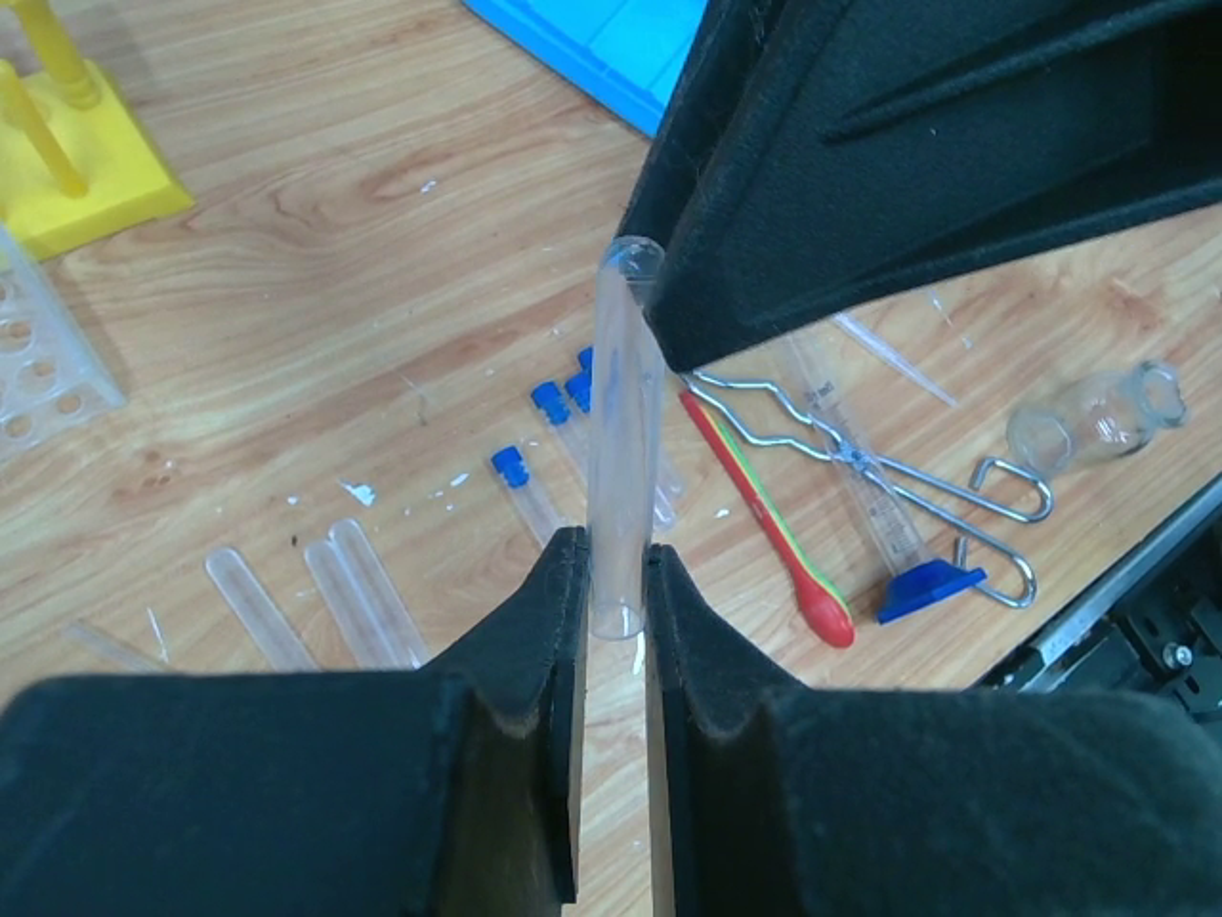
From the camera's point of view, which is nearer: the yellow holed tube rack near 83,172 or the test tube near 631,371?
That would be the test tube.
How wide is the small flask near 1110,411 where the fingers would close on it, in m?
roughly 0.043 m
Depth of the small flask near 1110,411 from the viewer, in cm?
That's 36.4 cm.
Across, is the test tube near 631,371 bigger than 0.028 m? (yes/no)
No.
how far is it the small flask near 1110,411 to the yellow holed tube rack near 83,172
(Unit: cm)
Close to 48.6 cm.
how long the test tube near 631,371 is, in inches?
I make the test tube near 631,371 about 3.0 in.
